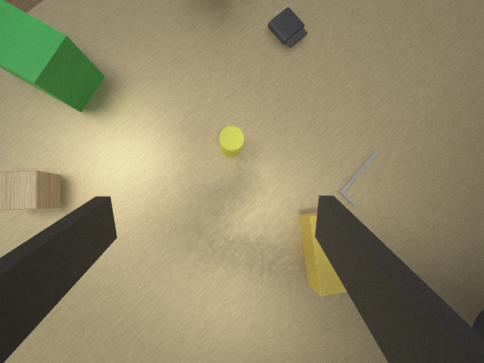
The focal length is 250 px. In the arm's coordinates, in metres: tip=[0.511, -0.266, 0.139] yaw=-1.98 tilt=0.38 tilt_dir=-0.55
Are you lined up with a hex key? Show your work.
Hex key: at (354, 178)
Going straight down, the gripper lands at: (221, 207)
Error right in the image ≈ 0.184 m
Error up in the image ≈ 0.039 m
Image right, in the arm's axes = (cos(yaw), sin(yaw)) = (cos(-1.98), sin(-1.98)) = (-0.398, -0.917)
Image up, in the arm's axes = (-sin(yaw), cos(yaw)) = (0.917, -0.398)
Move = error right × image right + error up × image up = 0.184 × (-0.398, -0.917) + 0.039 × (0.917, -0.398) = (-0.037, -0.184) m
Goal = tip + move = (0.511, -0.266) + (-0.037, -0.184) = (0.474, -0.450) m
Distance to move = √((-0.037)² + (-0.184)²) = 0.188 m
Lined up (within 0.02 m)? 0.188 ≥ 0.02, so no
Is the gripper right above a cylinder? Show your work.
Cylinder: at (231, 141)
Going straight down, the gripper lands at: (221, 207)
Error right in the image ≈ 0.012 m
Error up in the image ≈ 0.077 m
Image right, in the arm's axes = (cos(yaw), sin(yaw)) = (cos(-1.98), sin(-1.98)) = (-0.398, -0.917)
Image up, in the arm's axes = (-sin(yaw), cos(yaw)) = (0.917, -0.398)
Move = error right × image right + error up × image up = 0.012 × (-0.398, -0.917) + 0.077 × (0.917, -0.398) = (0.066, -0.042) m
Goal = tip + move = (0.511, -0.266) + (0.066, -0.042) = (0.577, -0.308) m
Distance to move = √(0.066² + (-0.042)²) = 0.078 m
Lined up (within 0.02 m)? 0.078 ≥ 0.02, so no
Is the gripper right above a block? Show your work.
Block: at (318, 260)
Going straight down, the gripper lands at: (221, 207)
Error right in the image ≈ 0.114 m
Error up in the image ≈ -0.063 m
Image right, in the arm's axes = (cos(yaw), sin(yaw)) = (cos(-1.98), sin(-1.98)) = (-0.398, -0.917)
Image up, in the arm's axes = (-sin(yaw), cos(yaw)) = (0.917, -0.398)
Move = error right × image right + error up × image up = 0.114 × (-0.398, -0.917) + (-0.063) × (0.917, -0.398) = (-0.103, -0.079) m
Goal = tip + move = (0.511, -0.266) + (-0.103, -0.079) = (0.408, -0.345) m
Distance to move = √((-0.103)² + (-0.079)²) = 0.130 m
Lined up (within 0.02 m)? 0.130 ≥ 0.02, so no
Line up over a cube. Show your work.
Cube: at (29, 190)
Going straight down, the gripper lands at: (221, 207)
Error right in the image ≈ -0.213 m
Error up in the image ≈ 0.020 m
Image right, in the arm's axes = (cos(yaw), sin(yaw)) = (cos(-1.98), sin(-1.98)) = (-0.398, -0.917)
Image up, in the arm's axes = (-sin(yaw), cos(yaw)) = (0.917, -0.398)
Move = error right × image right + error up × image up = -0.213 × (-0.398, -0.917) + 0.020 × (0.917, -0.398) = (0.103, 0.187) m
Goal = tip + move = (0.511, -0.266) + (0.103, 0.187) = (0.614, -0.079) m
Distance to move = √(0.103² + 0.187²) = 0.213 m
Lined up to begin with (within 0.02 m)? 0.213 ≥ 0.02, so no
